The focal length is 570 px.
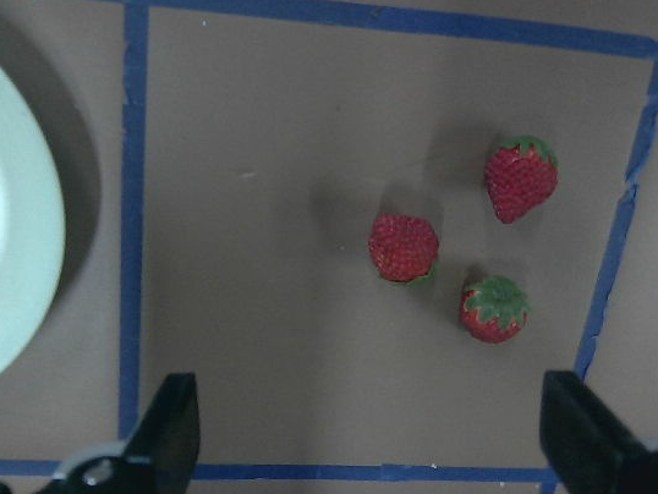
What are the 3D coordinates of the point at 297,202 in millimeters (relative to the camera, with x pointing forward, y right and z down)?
(268, -15, -21)

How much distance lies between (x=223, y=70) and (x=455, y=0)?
0.344ft

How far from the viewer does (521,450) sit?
0.324 metres

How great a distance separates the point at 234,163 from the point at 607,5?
0.181 metres

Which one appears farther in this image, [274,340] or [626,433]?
[274,340]

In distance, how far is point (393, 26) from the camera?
0.248 m

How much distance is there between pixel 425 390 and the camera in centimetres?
30.6

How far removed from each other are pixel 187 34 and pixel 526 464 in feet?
0.947

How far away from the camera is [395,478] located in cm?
32.2

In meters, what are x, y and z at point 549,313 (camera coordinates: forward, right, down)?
(0.299, 0.115, 0.035)

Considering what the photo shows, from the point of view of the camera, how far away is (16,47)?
0.770 ft

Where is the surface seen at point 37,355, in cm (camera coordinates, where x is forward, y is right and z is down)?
(27.6, -14.2, 5.3)

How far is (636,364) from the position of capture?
31.5cm

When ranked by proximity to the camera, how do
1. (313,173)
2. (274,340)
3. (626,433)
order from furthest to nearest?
(274,340)
(313,173)
(626,433)

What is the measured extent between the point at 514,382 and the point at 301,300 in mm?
126

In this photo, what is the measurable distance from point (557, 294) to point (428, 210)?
84 millimetres

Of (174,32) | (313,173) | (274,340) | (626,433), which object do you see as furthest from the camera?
(274,340)

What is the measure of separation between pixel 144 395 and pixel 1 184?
0.122 metres

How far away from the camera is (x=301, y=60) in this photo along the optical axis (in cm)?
24.9

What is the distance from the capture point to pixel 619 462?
0.107 metres

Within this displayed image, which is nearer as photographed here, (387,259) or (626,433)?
(626,433)

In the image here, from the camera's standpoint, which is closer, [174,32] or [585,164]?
[174,32]

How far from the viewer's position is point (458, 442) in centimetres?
31.8
